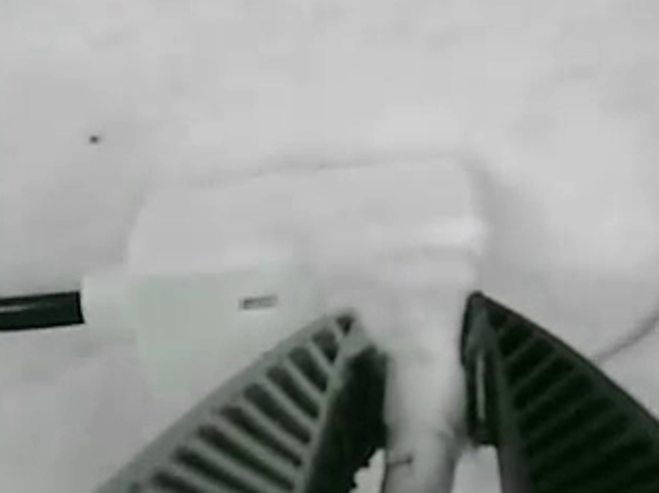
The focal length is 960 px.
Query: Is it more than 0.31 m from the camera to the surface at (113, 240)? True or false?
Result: False
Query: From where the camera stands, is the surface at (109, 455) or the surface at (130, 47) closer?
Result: The surface at (130, 47)
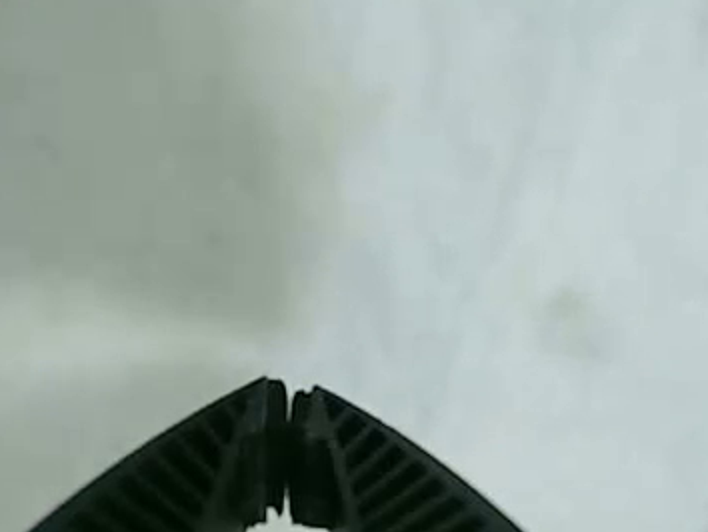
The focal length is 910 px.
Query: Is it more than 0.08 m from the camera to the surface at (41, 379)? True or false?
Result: True
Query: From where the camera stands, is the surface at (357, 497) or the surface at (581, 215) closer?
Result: The surface at (357, 497)
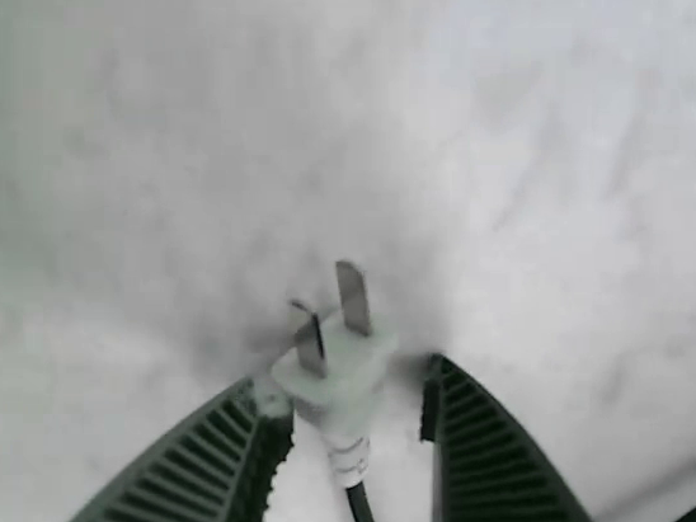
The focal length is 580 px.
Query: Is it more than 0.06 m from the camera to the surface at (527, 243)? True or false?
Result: True
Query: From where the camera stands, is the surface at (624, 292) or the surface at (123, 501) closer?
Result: The surface at (123, 501)
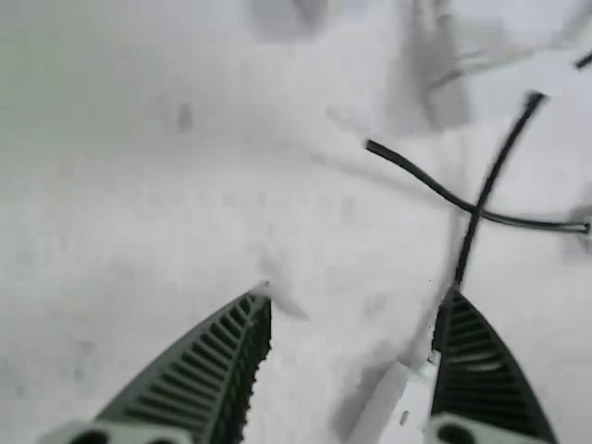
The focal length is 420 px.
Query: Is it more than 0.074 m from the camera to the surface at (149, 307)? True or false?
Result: True
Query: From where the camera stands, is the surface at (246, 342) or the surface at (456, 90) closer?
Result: The surface at (246, 342)
